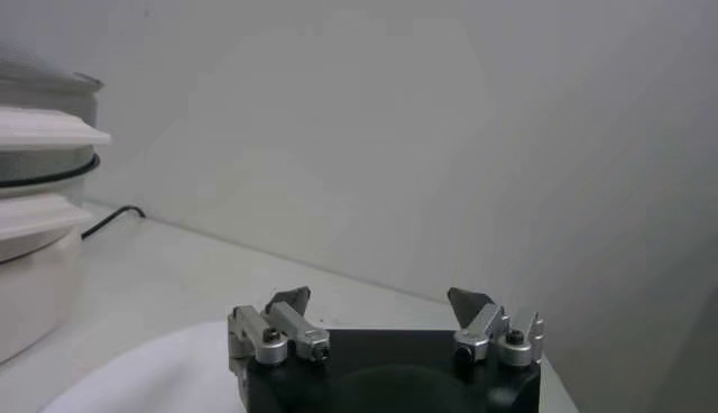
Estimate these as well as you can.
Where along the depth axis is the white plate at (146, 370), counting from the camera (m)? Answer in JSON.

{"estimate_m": 0.285}

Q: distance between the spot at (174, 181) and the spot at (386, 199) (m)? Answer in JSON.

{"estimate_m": 0.349}

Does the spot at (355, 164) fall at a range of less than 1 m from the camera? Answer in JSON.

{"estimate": true}

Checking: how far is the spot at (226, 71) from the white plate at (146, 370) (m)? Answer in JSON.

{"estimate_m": 0.438}

